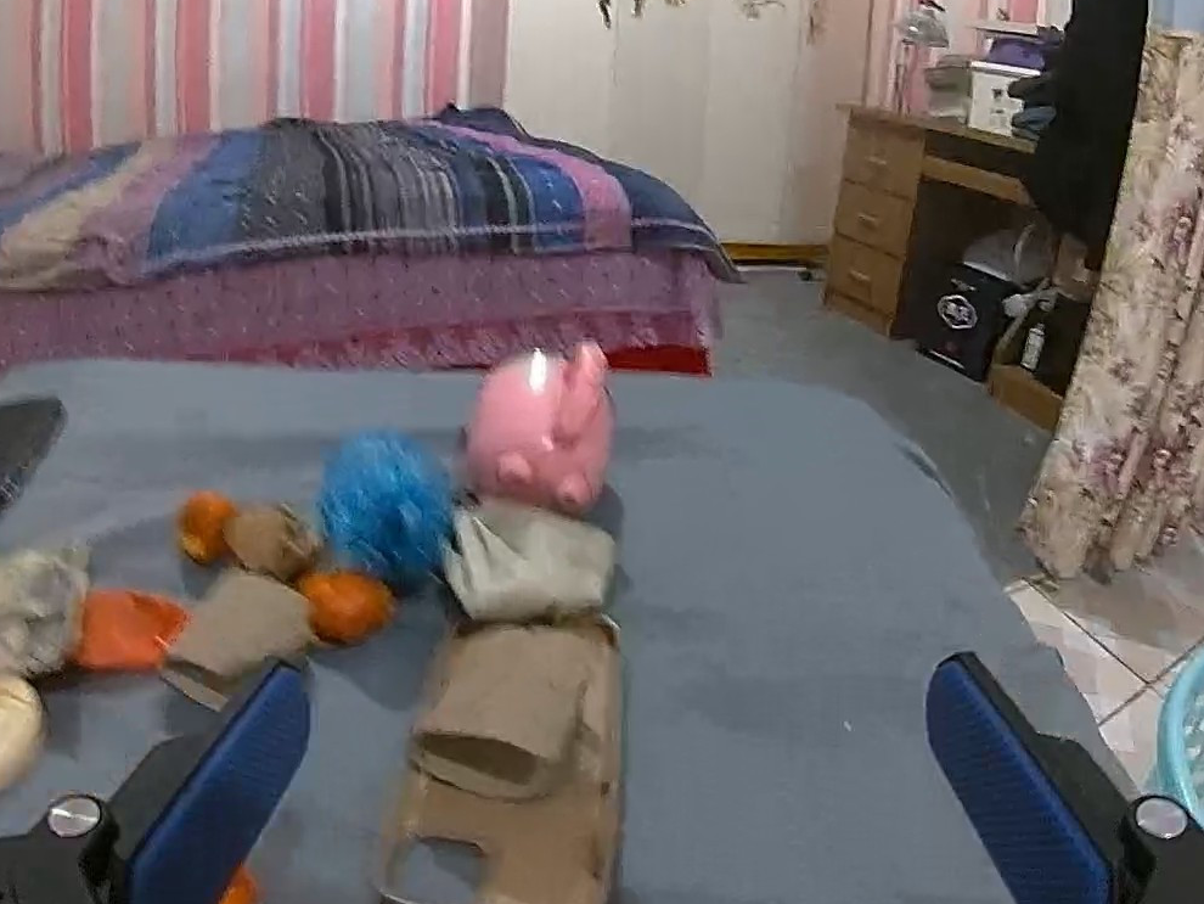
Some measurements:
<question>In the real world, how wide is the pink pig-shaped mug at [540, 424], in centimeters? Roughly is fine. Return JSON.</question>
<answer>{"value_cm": 7}</answer>
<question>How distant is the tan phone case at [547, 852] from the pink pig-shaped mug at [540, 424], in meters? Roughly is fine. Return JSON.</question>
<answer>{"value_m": 0.21}</answer>
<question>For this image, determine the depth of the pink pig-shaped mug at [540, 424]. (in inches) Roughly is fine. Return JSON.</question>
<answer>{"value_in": 15}</answer>
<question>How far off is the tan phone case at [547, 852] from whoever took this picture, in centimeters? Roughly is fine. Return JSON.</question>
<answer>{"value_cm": 22}</answer>
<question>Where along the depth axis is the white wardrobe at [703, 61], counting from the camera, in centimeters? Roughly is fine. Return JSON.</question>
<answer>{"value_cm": 262}</answer>
